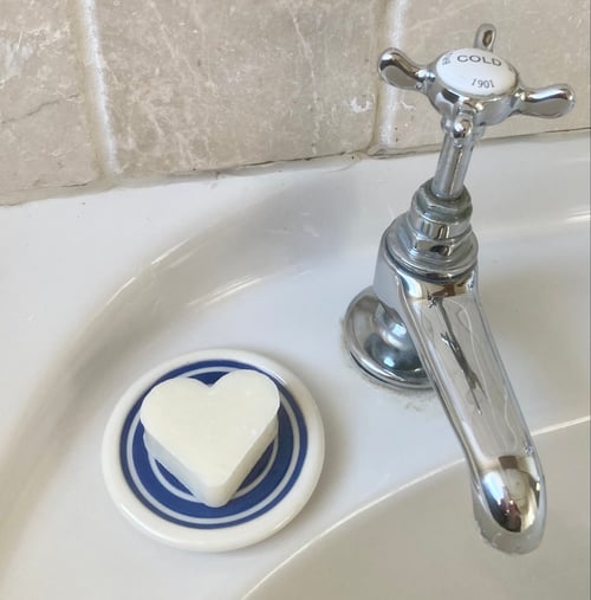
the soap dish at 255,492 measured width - 0.089m
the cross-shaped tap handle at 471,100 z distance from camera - 0.416m
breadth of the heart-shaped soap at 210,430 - 0.055m
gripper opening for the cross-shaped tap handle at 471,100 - 0.070m
